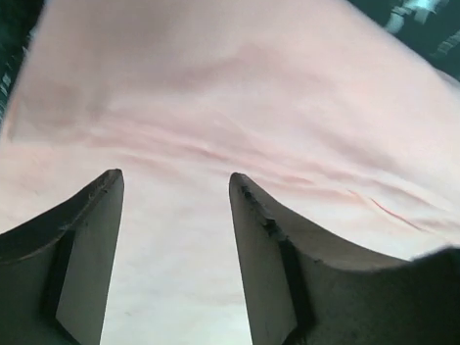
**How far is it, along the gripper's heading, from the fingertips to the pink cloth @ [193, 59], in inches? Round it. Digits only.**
2

